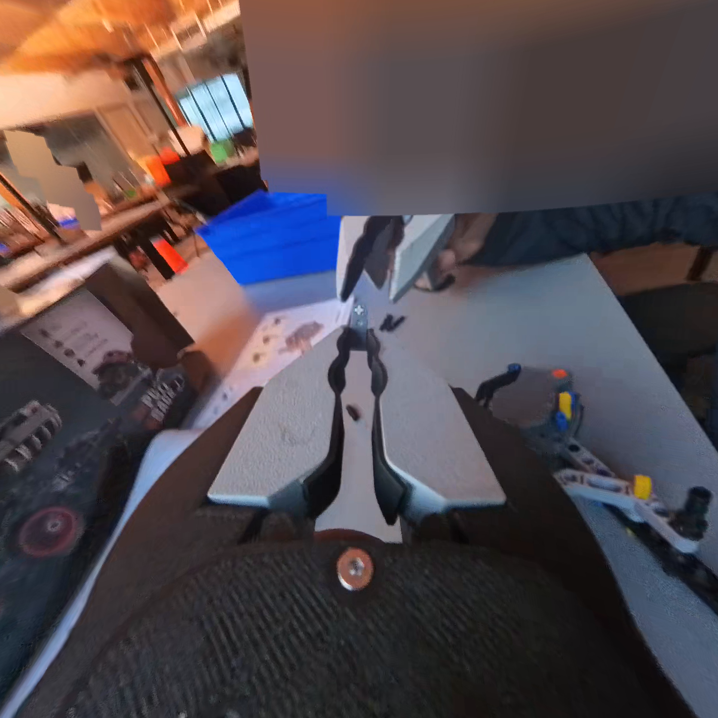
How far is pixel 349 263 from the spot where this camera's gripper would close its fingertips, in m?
0.05

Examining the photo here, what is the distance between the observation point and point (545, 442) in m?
0.15

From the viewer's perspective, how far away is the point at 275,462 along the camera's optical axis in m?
0.07

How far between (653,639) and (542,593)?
0.417 feet

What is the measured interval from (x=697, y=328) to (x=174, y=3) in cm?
669.2

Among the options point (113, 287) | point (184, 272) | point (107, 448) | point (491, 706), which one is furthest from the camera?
point (184, 272)

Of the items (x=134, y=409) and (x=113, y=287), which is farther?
(x=113, y=287)

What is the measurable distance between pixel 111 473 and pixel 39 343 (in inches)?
4.09

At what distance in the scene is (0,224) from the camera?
159.34 inches

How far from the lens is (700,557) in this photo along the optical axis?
4.96 inches

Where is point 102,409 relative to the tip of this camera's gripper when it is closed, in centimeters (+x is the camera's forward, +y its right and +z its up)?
(7.5, -19.3, -5.3)

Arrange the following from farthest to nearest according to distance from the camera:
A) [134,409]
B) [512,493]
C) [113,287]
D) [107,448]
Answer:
[113,287]
[134,409]
[107,448]
[512,493]

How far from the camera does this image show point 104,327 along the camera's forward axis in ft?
0.78

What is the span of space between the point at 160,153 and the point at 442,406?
6488 mm

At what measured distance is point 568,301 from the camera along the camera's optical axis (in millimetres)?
260

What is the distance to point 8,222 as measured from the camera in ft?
13.04

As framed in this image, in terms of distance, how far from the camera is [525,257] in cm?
30.8

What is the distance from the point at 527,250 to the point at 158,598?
357 mm

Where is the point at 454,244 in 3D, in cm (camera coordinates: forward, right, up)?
(26.9, 8.5, 10.2)

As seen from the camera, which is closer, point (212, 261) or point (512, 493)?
point (512, 493)

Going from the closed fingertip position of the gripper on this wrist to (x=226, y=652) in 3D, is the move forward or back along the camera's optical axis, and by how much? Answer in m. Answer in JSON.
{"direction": "back", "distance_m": 0.111}

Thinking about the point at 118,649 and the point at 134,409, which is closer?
the point at 118,649

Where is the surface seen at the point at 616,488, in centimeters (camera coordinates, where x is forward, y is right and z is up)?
(12.6, 10.8, -5.5)

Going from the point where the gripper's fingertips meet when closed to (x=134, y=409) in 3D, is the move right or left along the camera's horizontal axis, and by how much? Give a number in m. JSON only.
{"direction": "left", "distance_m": 0.186}

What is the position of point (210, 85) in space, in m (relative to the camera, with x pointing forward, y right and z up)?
(4.444, -2.193, 4.041)

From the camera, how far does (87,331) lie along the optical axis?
0.23m

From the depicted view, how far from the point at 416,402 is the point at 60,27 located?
6.57m
